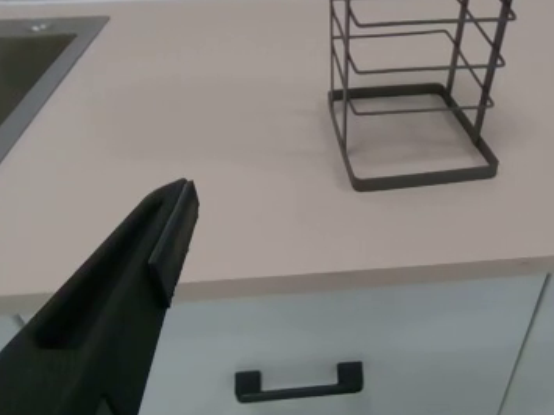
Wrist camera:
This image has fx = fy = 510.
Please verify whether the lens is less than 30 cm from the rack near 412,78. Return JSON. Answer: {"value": false}
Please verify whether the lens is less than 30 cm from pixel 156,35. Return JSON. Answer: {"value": false}
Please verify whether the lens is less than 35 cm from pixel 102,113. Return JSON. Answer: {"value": false}
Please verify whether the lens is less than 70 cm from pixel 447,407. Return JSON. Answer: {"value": true}
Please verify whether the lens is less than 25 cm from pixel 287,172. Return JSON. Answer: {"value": false}
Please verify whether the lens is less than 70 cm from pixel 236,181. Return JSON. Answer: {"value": true}
